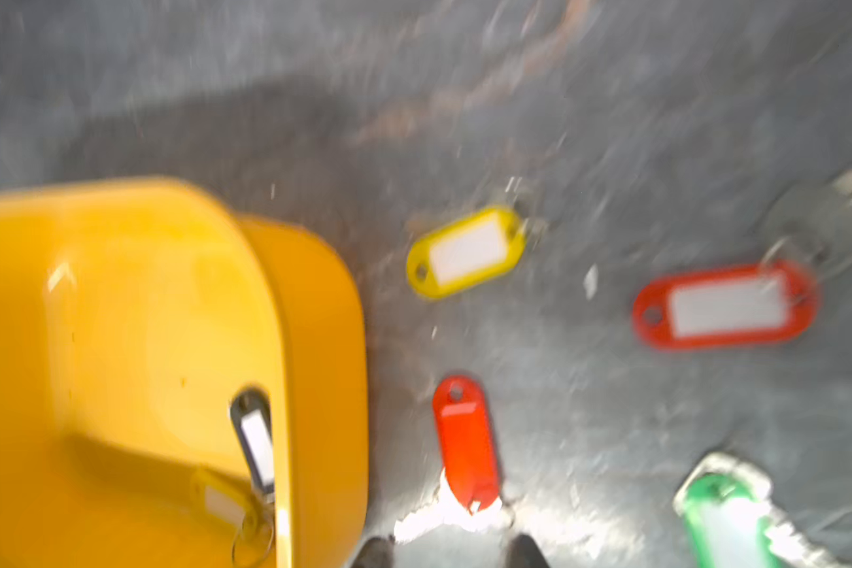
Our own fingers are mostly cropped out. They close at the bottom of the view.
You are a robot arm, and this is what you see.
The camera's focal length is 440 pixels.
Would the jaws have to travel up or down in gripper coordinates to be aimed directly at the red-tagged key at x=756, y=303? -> up
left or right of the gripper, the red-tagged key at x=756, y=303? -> right
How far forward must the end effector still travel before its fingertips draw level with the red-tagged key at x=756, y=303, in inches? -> 2.2 in
